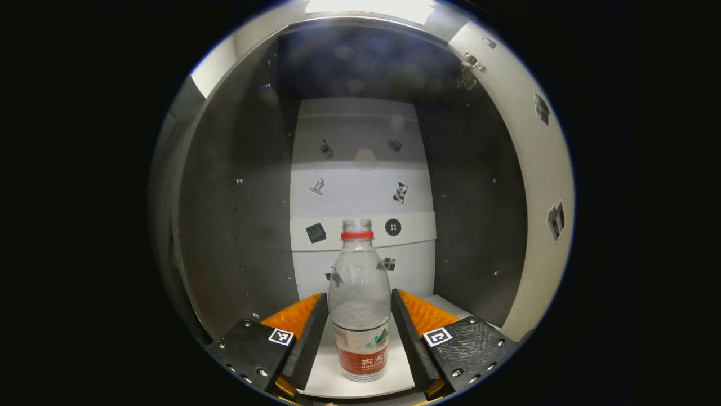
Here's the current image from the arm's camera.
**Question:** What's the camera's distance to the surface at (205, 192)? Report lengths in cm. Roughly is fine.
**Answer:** Roughly 10 cm from the viewpoint.

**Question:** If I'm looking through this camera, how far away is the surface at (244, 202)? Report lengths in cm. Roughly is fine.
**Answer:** I'd say 16 cm.

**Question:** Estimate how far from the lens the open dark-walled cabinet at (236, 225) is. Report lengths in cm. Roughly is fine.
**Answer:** Close to 14 cm.

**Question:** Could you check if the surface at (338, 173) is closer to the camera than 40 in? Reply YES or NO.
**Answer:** YES

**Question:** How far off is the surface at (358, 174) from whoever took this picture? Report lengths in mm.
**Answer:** 395 mm, roughly.

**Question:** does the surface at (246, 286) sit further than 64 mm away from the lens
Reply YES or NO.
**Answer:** YES

